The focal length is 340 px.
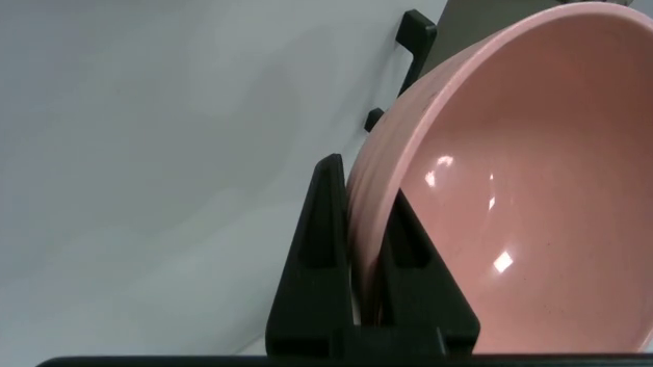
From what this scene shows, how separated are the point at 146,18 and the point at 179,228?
14.2 centimetres

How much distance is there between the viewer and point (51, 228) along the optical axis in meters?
0.169

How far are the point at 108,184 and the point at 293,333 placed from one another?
0.503 ft

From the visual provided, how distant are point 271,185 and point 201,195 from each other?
2.30 inches

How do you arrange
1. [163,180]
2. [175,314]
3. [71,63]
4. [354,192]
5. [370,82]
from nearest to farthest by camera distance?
1. [354,192]
2. [71,63]
3. [163,180]
4. [370,82]
5. [175,314]

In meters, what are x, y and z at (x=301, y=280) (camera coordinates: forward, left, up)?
(0.074, 0.006, -0.021)

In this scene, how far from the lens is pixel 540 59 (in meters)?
0.113

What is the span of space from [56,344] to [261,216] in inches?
6.61

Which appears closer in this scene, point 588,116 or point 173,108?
point 588,116

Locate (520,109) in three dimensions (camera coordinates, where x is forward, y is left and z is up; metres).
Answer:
(0.135, -0.076, 0.029)

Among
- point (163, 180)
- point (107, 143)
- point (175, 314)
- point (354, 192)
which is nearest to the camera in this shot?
point (354, 192)

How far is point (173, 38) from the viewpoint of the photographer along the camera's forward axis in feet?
0.466

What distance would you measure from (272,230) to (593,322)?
24.0 centimetres

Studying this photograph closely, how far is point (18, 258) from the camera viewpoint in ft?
0.558

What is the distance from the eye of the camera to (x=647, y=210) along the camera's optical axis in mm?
135

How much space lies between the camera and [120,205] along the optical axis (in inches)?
7.33

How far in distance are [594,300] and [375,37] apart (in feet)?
0.595

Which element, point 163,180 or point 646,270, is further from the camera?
point 163,180

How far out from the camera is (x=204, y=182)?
21.5 cm

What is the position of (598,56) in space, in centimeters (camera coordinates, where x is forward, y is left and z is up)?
(10.7, -8.5, 4.0)

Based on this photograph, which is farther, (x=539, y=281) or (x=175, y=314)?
(x=175, y=314)

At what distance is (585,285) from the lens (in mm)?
146

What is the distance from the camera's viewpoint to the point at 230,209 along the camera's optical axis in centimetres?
25.4
